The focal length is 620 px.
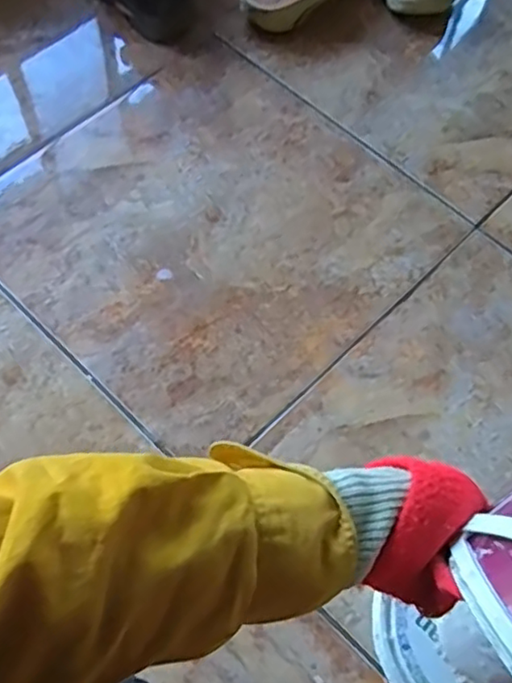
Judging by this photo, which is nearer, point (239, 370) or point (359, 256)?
point (239, 370)

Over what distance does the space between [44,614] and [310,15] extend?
0.79 m

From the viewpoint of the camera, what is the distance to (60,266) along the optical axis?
0.63 m

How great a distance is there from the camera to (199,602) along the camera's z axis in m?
0.28

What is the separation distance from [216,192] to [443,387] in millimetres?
311

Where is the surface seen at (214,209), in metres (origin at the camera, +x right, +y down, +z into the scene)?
(-0.045, -0.137, 0.668)

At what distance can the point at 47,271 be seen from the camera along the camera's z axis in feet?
2.05

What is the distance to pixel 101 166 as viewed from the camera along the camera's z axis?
68.9cm

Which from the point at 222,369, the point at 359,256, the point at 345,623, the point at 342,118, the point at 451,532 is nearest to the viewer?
the point at 451,532

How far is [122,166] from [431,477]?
0.51 metres

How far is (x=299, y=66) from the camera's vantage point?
0.78 metres

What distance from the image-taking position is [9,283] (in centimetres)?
61.6

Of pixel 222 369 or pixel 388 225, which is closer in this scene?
pixel 222 369

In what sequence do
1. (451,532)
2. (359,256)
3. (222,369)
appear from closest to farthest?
(451,532), (222,369), (359,256)

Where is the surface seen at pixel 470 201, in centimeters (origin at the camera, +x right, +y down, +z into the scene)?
(23.1, -14.9, 69.0)

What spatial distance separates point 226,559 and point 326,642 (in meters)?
0.25

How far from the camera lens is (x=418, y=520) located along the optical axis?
320 mm

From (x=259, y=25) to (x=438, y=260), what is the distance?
369mm

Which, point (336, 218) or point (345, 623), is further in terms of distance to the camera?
point (336, 218)

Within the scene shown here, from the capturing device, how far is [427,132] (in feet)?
2.39

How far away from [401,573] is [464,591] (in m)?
0.04

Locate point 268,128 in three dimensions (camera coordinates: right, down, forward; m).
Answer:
(0.013, -0.239, 0.726)

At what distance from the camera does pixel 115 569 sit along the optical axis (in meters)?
0.25
